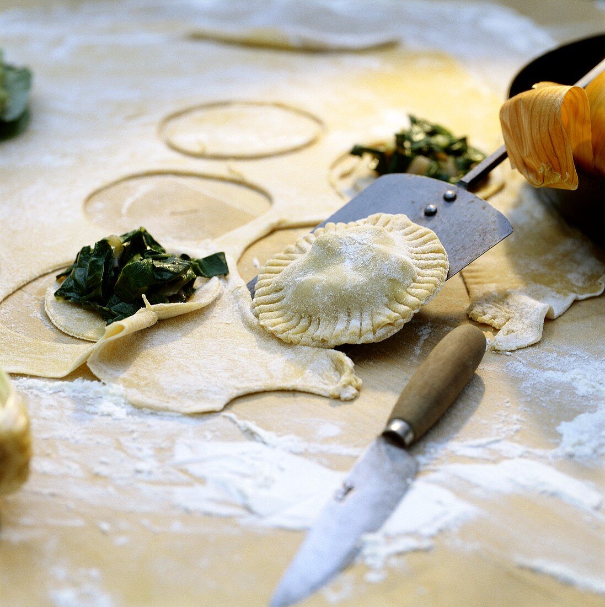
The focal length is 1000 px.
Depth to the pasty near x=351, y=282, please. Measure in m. 0.494
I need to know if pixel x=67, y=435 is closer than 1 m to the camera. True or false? true
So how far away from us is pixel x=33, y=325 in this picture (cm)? 52.6
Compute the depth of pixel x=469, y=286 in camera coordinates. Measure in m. 0.552
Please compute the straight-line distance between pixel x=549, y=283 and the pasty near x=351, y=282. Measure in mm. 129
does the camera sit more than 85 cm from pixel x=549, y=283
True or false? false
